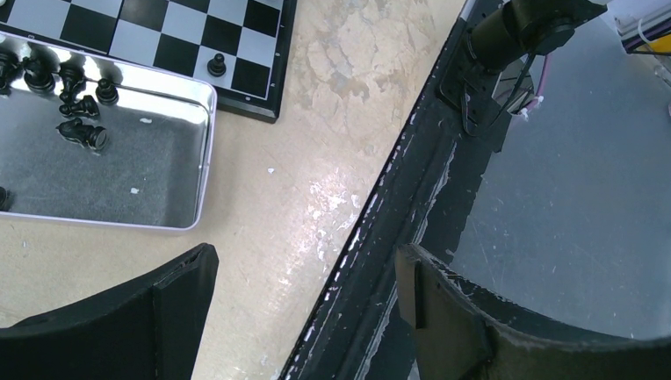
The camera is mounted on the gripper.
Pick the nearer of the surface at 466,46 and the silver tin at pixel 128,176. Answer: the silver tin at pixel 128,176
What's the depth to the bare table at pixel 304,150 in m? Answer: 0.362 m
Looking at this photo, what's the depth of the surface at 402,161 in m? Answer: 0.405 m
